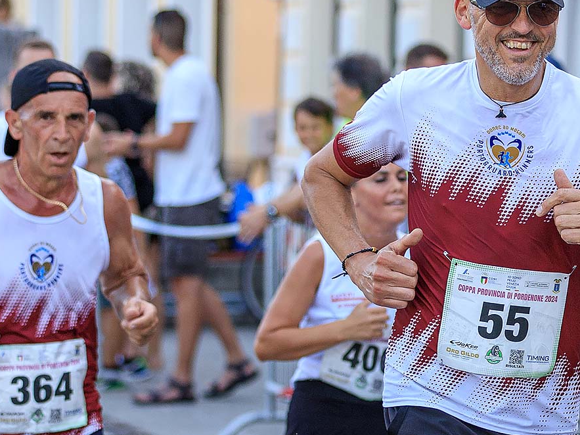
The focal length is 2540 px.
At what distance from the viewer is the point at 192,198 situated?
1633 cm

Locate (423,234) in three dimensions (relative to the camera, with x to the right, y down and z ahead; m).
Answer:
(0.34, 0.04, 6.41)

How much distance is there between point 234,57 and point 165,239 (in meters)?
14.4

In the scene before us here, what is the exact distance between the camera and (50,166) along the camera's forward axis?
7.83 metres

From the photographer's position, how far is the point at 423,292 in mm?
6382

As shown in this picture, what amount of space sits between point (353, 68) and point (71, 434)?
5462 millimetres

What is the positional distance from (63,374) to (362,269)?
5.57 ft

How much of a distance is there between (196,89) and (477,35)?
32.5 ft

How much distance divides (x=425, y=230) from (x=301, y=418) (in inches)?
88.1

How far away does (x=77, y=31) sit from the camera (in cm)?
3487

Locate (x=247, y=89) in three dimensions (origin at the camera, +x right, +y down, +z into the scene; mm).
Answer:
(-508, -1529, 30183)

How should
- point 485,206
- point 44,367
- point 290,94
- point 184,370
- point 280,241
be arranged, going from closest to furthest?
point 485,206, point 44,367, point 280,241, point 184,370, point 290,94

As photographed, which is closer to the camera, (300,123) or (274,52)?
(300,123)

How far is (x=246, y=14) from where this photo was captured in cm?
3010

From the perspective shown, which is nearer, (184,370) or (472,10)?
(472,10)

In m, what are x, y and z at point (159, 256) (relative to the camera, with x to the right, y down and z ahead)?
(-0.91, 0.27, 17.60)

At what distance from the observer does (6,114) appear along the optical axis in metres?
8.06

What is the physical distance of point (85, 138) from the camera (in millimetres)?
8316

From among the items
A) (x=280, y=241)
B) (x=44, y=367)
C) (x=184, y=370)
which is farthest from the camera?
(x=184, y=370)

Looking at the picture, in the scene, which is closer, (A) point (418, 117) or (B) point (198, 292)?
(A) point (418, 117)

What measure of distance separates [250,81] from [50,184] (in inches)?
879

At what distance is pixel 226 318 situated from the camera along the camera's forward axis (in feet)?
51.4

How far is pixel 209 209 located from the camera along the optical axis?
16.5 metres
